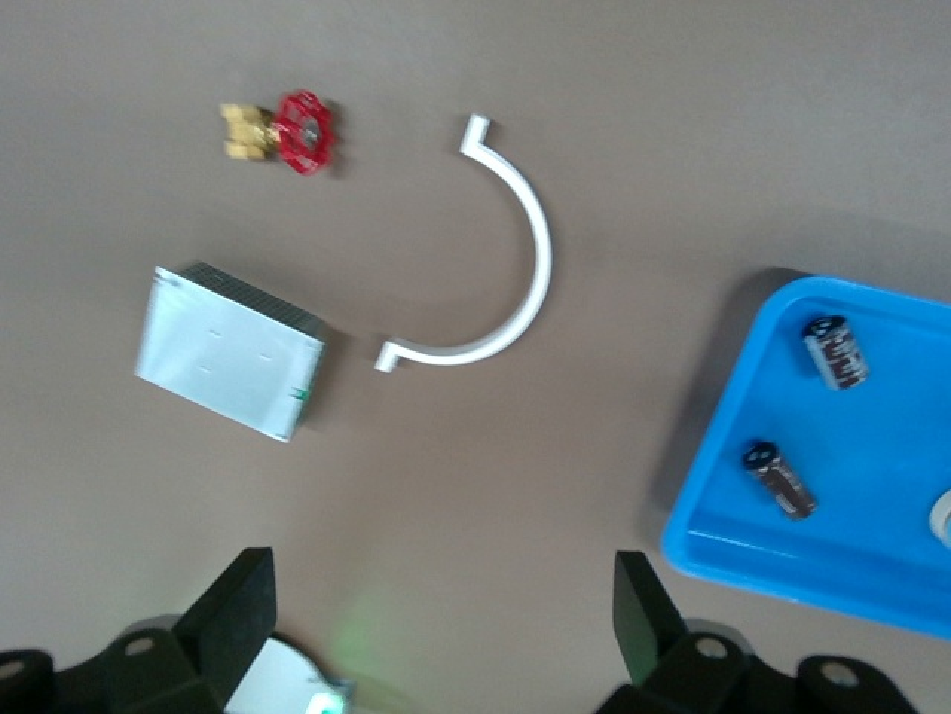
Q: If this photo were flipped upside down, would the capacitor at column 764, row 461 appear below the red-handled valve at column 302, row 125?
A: no
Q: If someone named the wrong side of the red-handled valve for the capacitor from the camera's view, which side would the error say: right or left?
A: left
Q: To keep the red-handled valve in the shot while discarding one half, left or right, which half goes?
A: right
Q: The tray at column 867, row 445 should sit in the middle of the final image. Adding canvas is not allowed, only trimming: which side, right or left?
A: left
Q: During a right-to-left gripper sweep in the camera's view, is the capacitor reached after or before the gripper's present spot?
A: before
